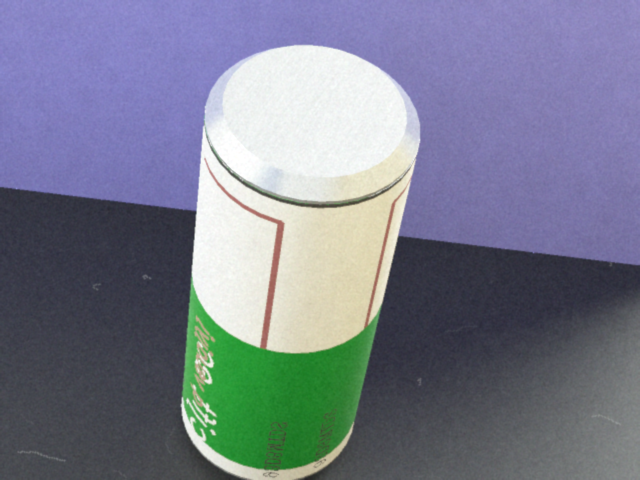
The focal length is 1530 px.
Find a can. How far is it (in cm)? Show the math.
Location: (292, 255)
Edge pixels: (194, 255), (388, 271)
Apparent span = sqrt((388 - 194)**2 + (271 - 255)**2) = 195 px
True span ~ 5.1 cm
Distance = focal length * true span / apparent span = 1530 * 5.1 / 195 = 40.0 cm
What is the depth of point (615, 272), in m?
0.528
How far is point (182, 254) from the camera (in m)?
0.511
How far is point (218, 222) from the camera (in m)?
0.380
